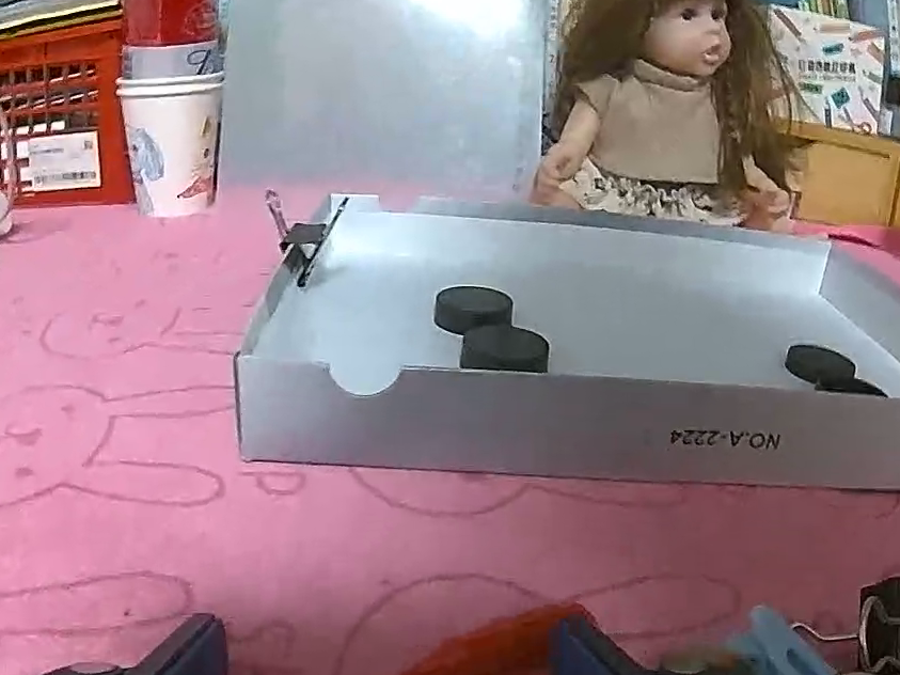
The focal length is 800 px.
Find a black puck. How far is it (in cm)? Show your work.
Pixel: (464, 305)
Edges: (435, 309), (512, 309)
Size in pixels = 512 - 435 = 77 px
True size ≈ 3.3 cm
Depth = focal length × true size / size in pixels = 800 × 3.3 / 77 = 34.3 cm
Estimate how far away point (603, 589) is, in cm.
19.7
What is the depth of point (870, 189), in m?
0.579
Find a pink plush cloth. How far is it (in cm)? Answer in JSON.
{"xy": [9, 489], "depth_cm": 22.4}
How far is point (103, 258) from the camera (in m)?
0.433
